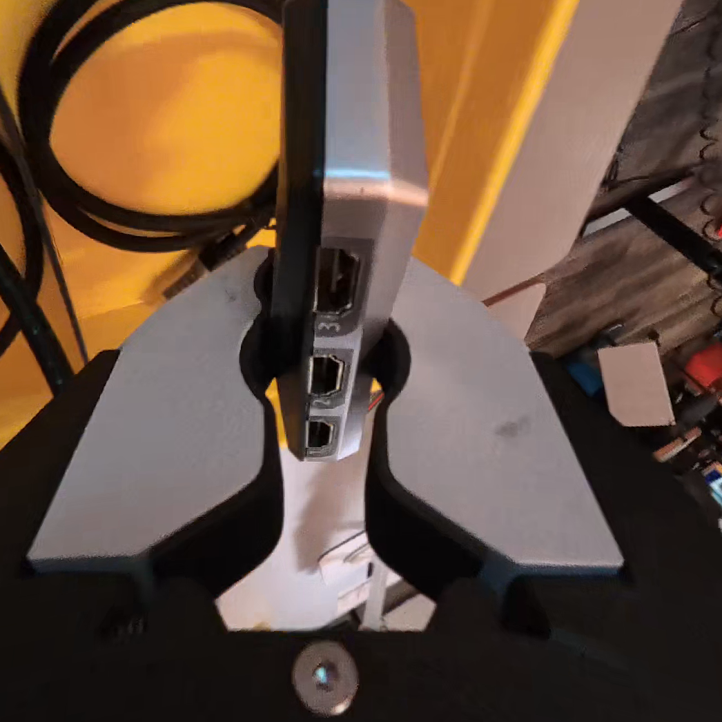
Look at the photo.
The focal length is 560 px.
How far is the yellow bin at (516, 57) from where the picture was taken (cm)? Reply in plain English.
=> From the lens, the yellow bin at (516, 57) is about 15.5 centimetres away.
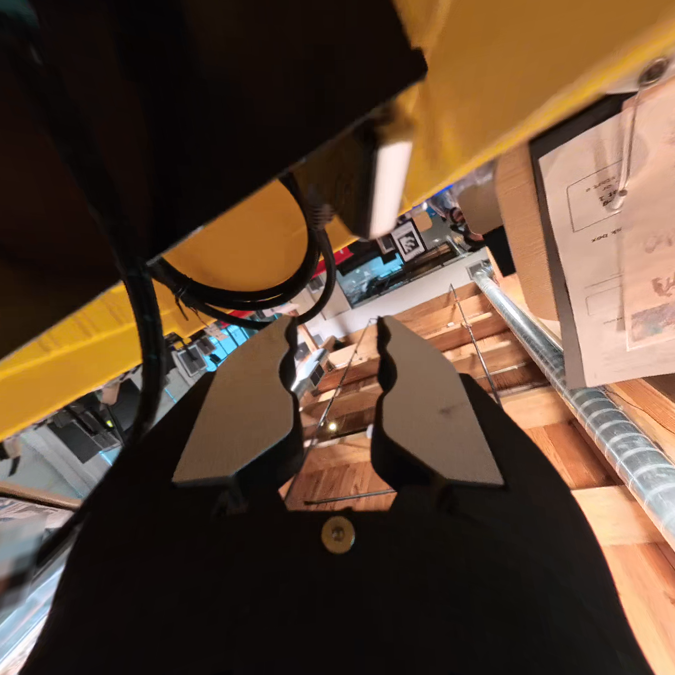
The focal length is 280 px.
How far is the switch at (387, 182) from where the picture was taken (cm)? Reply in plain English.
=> From the lens, the switch at (387, 182) is about 6.8 centimetres away.
